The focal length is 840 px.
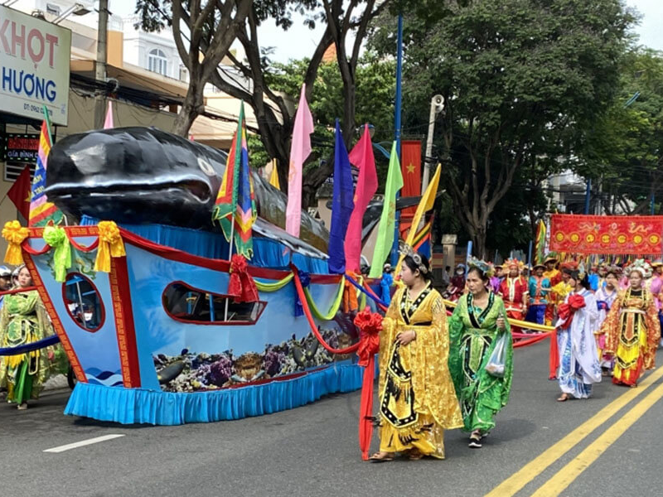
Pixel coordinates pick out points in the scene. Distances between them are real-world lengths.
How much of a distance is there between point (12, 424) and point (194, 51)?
5.76m

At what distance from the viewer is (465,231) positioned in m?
32.9

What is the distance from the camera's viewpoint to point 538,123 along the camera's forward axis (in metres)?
26.9

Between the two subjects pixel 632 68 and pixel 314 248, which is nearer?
pixel 314 248

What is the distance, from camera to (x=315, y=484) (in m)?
5.40

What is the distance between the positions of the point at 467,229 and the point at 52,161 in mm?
24656

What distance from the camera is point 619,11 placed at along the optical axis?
26.1m

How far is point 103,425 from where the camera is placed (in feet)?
24.5

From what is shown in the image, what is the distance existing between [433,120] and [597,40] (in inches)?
258

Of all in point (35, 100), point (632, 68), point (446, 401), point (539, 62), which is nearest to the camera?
point (446, 401)

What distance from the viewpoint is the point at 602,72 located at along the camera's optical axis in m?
25.4

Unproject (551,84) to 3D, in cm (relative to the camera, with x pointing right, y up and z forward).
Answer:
(642, 480, 2461)

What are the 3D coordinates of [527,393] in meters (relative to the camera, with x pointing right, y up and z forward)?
(2.23, -1.66, 9.60)

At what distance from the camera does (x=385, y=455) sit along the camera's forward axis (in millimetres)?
6040

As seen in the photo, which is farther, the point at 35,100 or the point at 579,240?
the point at 579,240

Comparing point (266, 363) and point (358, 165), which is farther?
point (358, 165)

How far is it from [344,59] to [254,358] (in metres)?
7.35

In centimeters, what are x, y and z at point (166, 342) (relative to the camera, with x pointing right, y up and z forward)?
(-142, -81, 725)

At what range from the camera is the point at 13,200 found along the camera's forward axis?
536 inches

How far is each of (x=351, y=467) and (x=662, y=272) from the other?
12.4 metres

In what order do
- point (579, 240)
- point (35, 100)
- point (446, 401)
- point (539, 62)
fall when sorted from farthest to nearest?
point (539, 62), point (579, 240), point (35, 100), point (446, 401)

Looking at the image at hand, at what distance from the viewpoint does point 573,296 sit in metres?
9.49

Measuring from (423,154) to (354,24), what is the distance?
16204 millimetres
